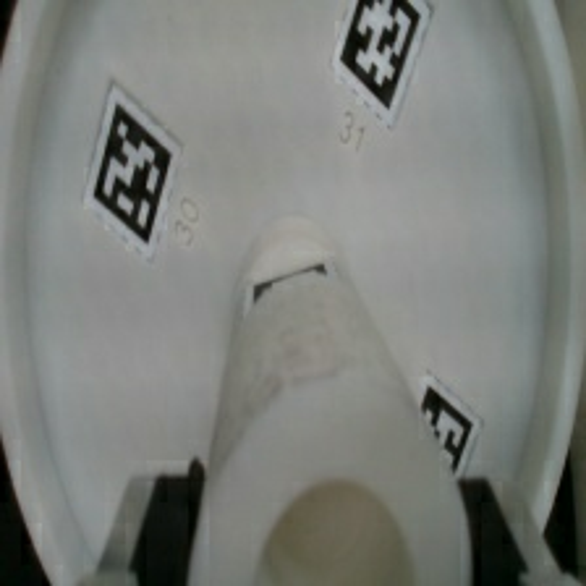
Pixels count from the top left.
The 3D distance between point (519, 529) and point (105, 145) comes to 13.8 cm.
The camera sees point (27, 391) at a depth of 14.9 cm.
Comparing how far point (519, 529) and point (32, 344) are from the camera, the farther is point (32, 344).
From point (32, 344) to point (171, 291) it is 5.0 cm.
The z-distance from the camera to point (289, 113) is 14.6 cm.
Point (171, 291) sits 15.2 cm from the camera.
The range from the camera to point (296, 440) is 6.7 cm.
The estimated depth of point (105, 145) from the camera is 14.4 cm.
